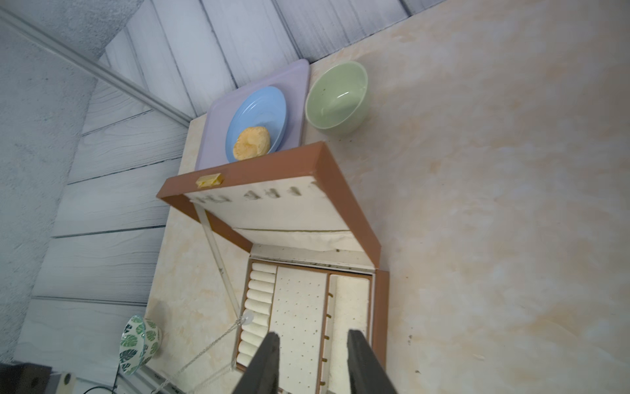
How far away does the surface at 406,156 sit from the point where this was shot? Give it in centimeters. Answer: Close to 33.9 cm.
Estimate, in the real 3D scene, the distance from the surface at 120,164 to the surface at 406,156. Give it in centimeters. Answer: approx 75.9 cm
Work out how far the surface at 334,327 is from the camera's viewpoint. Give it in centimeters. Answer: Close to 27.6 cm.
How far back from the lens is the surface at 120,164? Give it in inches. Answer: Somewhere near 25.0 in.
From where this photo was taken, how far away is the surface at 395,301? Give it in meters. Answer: Looks like 0.301 m.
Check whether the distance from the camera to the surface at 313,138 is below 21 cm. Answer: no
